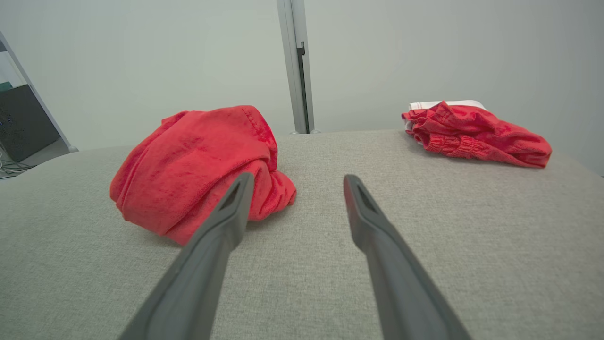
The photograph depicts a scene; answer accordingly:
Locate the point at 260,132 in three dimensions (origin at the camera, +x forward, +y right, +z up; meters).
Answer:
(0.262, -0.044, 0.039)

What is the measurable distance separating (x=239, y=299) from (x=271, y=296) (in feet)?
0.082

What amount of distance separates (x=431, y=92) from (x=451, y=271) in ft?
1.895

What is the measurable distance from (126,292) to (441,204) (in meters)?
0.309

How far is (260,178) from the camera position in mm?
215

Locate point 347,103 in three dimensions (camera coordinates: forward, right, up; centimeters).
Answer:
(67.0, 14.0, 18.6)

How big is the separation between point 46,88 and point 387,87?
1.175 metres

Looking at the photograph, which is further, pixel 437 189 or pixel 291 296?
pixel 437 189

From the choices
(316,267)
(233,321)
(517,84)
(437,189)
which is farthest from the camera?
(517,84)

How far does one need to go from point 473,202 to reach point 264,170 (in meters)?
0.216

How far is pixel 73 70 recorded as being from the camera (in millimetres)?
740

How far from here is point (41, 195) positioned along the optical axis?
0.350 m

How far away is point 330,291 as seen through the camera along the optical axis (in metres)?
0.176

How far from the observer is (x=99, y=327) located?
0.174m

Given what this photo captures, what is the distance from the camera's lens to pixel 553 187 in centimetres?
24.1

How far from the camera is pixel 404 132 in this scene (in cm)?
40.2

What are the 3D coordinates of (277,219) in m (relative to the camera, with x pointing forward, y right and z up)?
(0.241, -0.023, -0.055)

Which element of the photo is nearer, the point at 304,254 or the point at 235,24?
the point at 304,254

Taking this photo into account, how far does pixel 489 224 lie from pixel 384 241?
20.6cm

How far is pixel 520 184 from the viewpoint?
25.0 cm

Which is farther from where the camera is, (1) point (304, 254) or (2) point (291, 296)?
(1) point (304, 254)

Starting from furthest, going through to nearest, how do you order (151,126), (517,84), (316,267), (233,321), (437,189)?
(151,126), (517,84), (437,189), (316,267), (233,321)

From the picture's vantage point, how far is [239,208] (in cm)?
8.3
